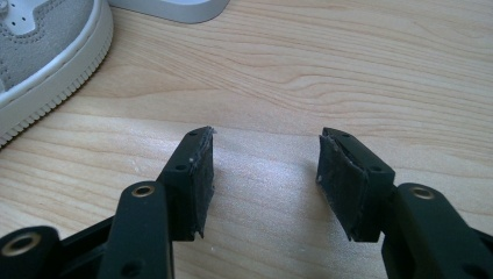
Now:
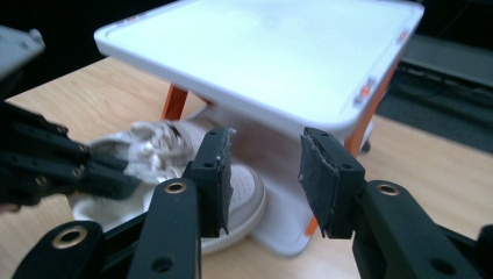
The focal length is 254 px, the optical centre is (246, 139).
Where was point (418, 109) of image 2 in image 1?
out of view
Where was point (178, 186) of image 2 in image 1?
on the gripper
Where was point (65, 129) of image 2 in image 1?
moved
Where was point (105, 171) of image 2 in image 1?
moved
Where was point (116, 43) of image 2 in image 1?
out of view
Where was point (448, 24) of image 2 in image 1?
out of view
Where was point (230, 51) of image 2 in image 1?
out of view
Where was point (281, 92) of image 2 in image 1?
out of view
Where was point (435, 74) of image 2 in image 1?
out of view
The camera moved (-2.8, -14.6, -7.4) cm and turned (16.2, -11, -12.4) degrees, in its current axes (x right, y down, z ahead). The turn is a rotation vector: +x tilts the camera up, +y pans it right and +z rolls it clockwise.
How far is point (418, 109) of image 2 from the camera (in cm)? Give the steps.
In image 1: out of view, so can't triangulate
Depth by eye ≈ 149.4 cm
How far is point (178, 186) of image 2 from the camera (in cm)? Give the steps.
In image 1: it moves with the camera, so can't triangulate
Depth by eye ≈ 7.2 cm
